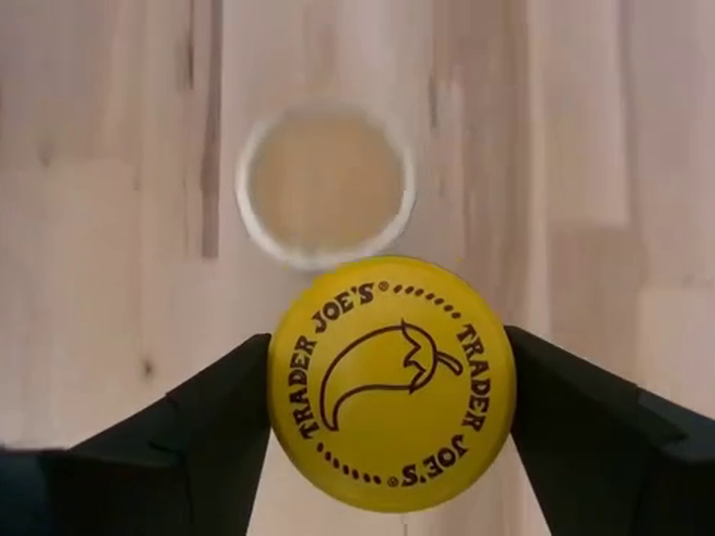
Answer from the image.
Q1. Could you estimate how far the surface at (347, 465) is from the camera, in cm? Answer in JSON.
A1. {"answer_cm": 8.9}

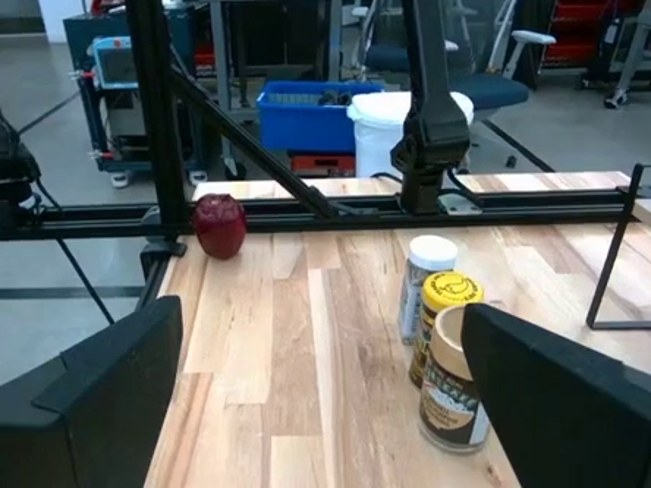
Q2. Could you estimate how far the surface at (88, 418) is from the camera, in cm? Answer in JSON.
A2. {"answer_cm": 6.2}

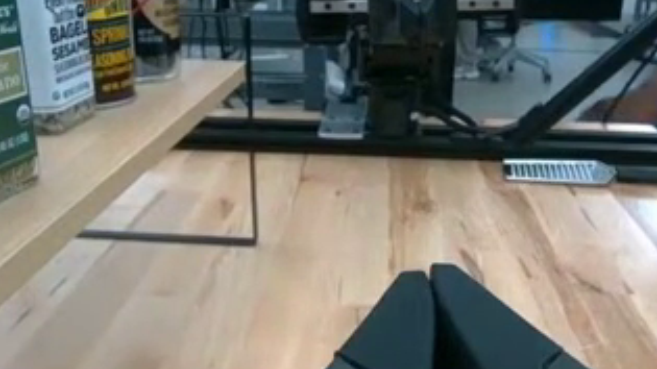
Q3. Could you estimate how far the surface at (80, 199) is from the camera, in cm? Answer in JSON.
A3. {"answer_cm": 25.0}

